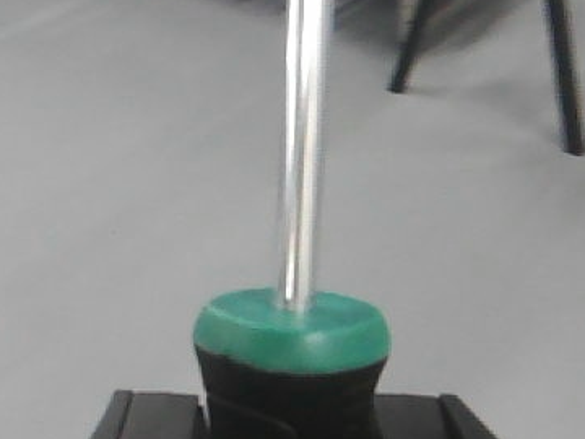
The point at [410, 184] — depth?
[A] 6.5 feet
[B] 3.0 feet
Answer: [A]
What's the difference between how far the point at [475, 70] is and how far the point at [569, 399] is from the camera?
[A] 3.0 feet
[B] 1.3 feet
[C] 2.0 feet
Answer: [A]
Which has the larger distance to the camera, the point at [390, 111] or the point at [15, 304]?
[A] the point at [390, 111]
[B] the point at [15, 304]
Answer: [A]
How much distance separates the camera from the point at [481, 153]?
[A] 3.7 feet
[B] 12.3 feet
[C] 6.7 feet
Answer: [C]
